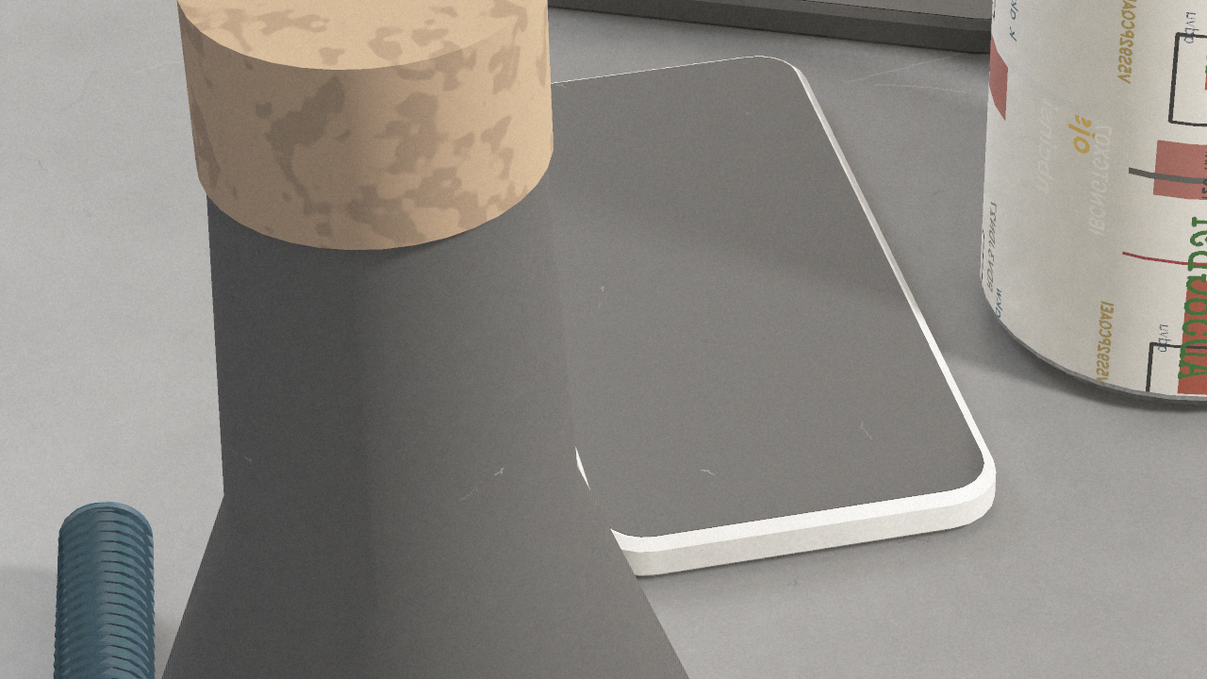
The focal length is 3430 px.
(1) Tell me the distance between the camera and the phone located at (742, 327).
a. 1253 mm b. 614 mm
Solution: b
(2) Tell me the distance between the camera and the point at (273, 669).
a. 554 mm b. 165 mm c. 302 mm
Solution: c
(3) Tell me the distance between the camera and the point at (471, 561).
a. 150 mm b. 296 mm
Solution: b
(4) Tell me the distance between the camera and the point at (1077, 384).
a. 406 mm b. 612 mm
Solution: b
(5) Tell me the distance between the camera and the point at (277, 269).
a. 280 mm b. 508 mm
Solution: a
